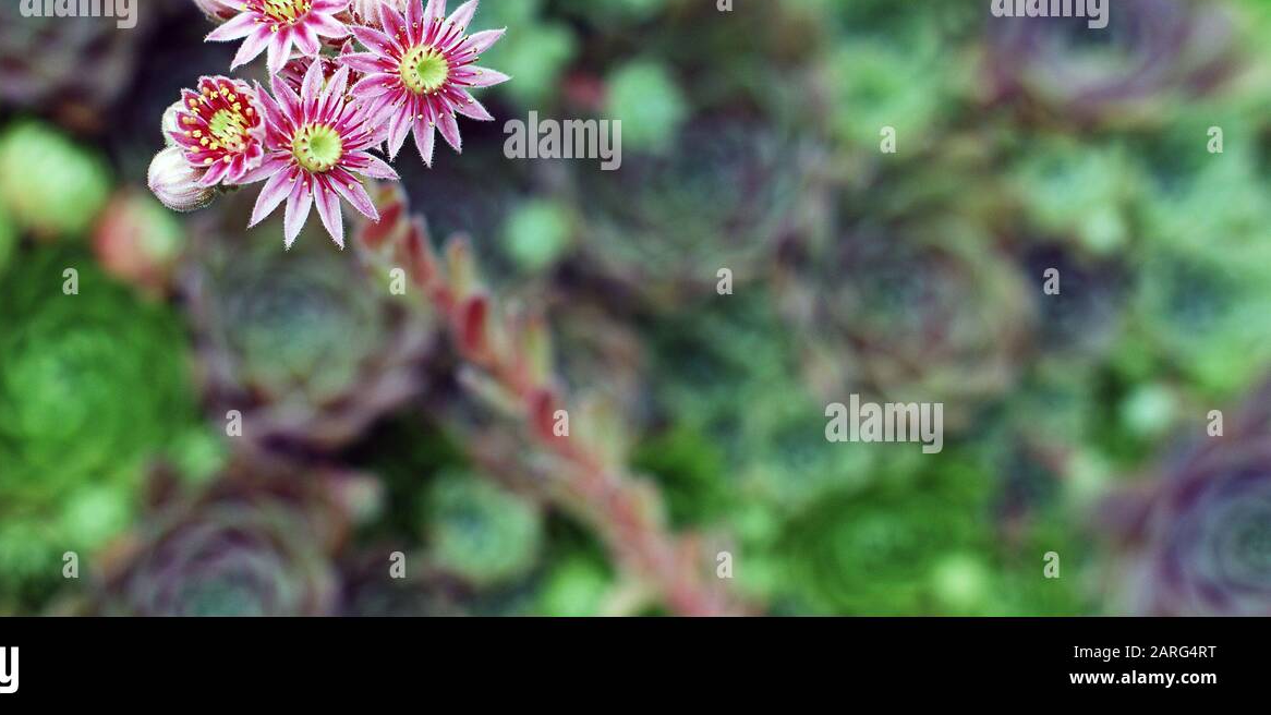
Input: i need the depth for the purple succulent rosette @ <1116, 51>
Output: 36.9 cm.
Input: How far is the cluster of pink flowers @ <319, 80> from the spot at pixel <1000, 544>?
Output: 17.8 cm.
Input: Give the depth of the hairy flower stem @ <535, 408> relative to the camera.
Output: 31.3 cm.
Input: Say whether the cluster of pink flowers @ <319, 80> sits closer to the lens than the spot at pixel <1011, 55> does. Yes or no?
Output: Yes.
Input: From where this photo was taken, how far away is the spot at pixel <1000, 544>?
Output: 37.5 cm.
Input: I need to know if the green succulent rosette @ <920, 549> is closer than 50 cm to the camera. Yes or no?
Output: Yes.
